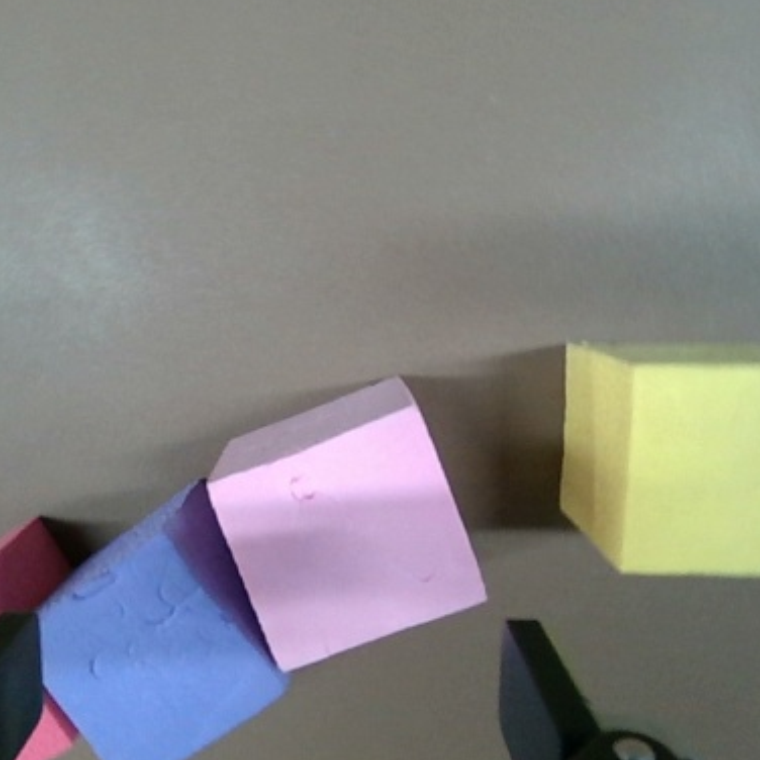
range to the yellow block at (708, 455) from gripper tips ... 13.1cm
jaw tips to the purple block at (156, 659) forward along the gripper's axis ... 6.0cm
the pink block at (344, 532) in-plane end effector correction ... right 1.7cm, then up 1.0cm
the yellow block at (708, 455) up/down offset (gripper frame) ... up 3.3cm
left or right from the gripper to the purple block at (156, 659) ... left
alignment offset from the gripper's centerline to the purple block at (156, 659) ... left 3.8cm, then down 2.9cm
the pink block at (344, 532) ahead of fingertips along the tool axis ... 5.6cm
